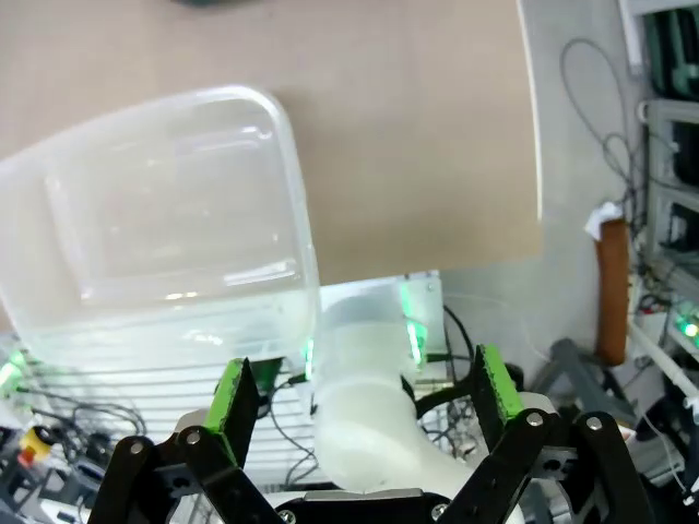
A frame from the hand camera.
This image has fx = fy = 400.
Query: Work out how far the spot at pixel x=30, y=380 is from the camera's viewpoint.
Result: I'd say 24.5in.
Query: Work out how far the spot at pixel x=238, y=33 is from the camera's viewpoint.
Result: I'd say 11.6in.
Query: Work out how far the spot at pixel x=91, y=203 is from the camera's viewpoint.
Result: I'd say 13.9in.
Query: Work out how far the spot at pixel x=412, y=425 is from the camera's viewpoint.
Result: I'd say 13.6in.
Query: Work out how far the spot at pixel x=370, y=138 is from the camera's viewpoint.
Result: I'd say 13.2in.
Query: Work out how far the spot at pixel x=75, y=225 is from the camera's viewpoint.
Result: I'd say 14.3in.
